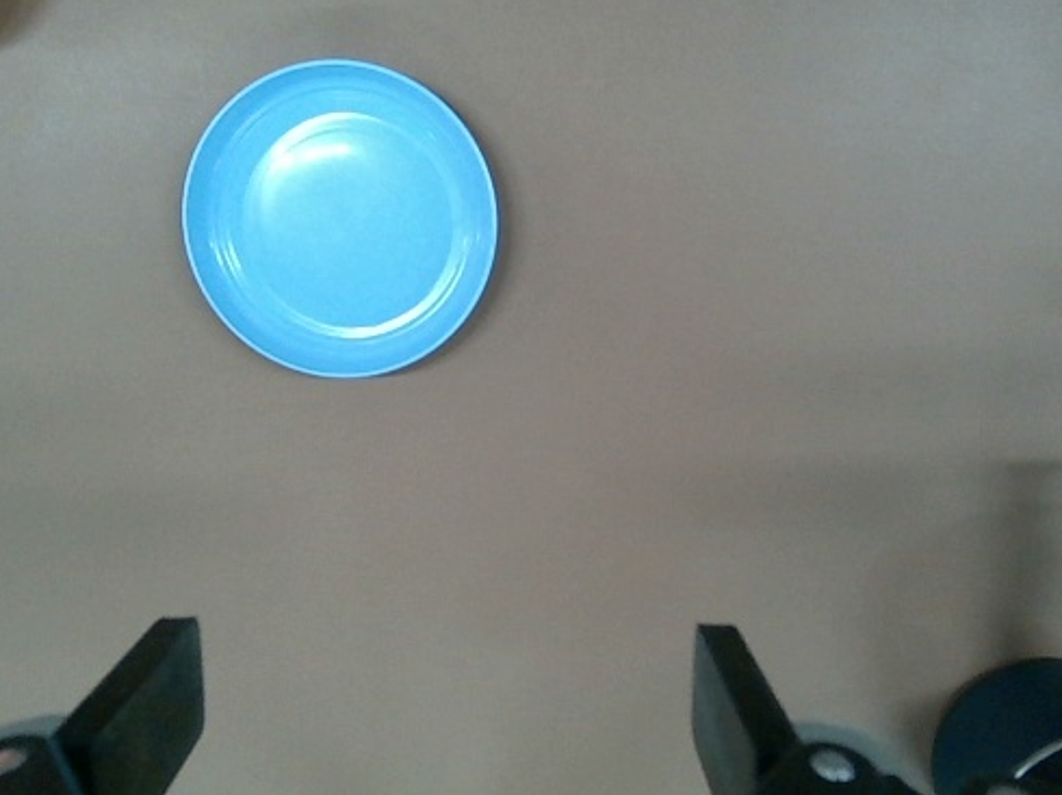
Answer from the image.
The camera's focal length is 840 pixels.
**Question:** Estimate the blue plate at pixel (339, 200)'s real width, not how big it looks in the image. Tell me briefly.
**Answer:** The blue plate at pixel (339, 200) is roughly 7.9 in across.

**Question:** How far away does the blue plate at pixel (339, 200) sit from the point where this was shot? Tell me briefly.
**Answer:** The blue plate at pixel (339, 200) lies at roughly 21.5 in from the camera.

